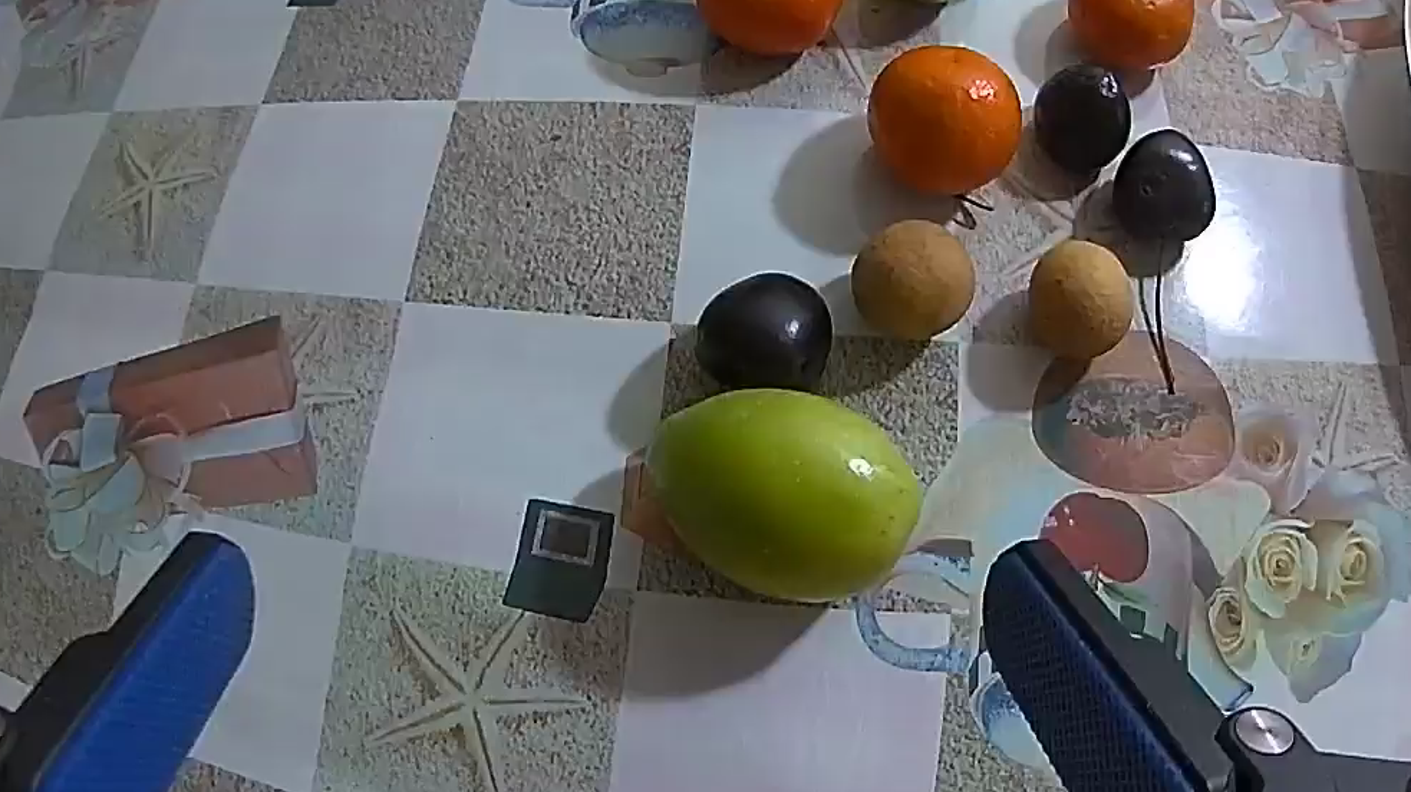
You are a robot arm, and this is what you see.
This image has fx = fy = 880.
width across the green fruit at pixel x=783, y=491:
5 centimetres
